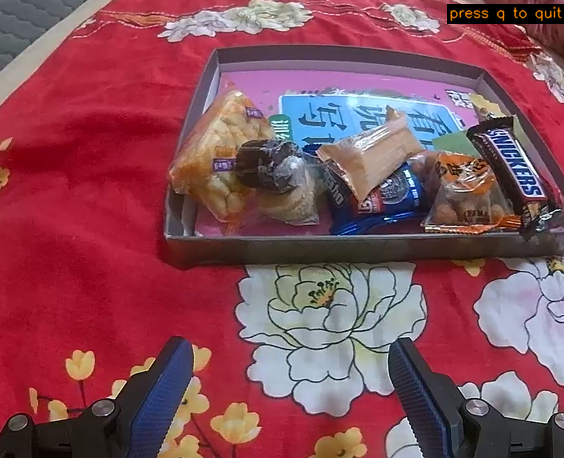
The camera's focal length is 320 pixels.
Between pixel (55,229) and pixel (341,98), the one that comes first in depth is pixel (55,229).
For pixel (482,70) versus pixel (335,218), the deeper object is pixel (482,70).
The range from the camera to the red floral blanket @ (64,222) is 186mm.
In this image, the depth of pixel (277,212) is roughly 178mm.
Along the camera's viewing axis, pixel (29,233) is 178mm out.
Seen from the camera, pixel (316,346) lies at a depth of 160mm.
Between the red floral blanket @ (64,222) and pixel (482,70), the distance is 428mm.
